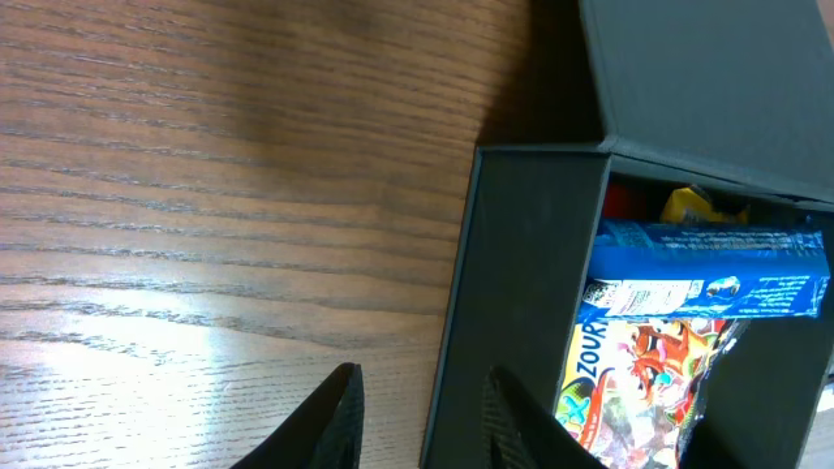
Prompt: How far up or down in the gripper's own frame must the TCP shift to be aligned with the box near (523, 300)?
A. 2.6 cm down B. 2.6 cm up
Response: A

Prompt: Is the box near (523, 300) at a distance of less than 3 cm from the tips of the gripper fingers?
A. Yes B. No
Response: B

